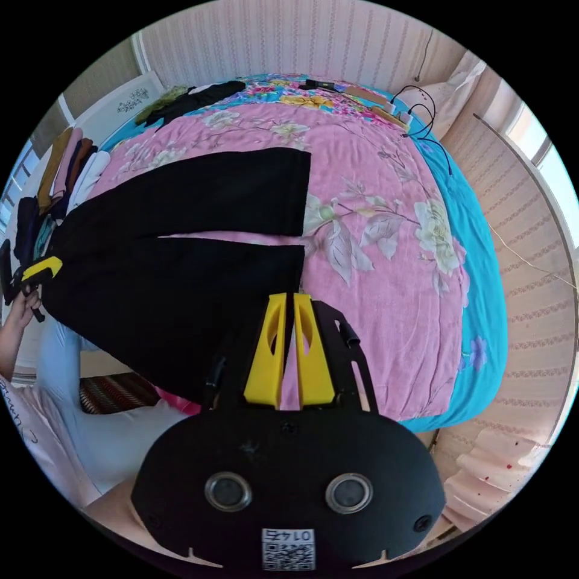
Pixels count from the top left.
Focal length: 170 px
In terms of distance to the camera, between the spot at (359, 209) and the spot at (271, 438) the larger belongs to the spot at (359, 209).
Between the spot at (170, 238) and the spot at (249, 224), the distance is 11.1 cm.
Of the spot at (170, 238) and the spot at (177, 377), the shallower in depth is the spot at (177, 377).
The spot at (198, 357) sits 15.8 cm from the camera.
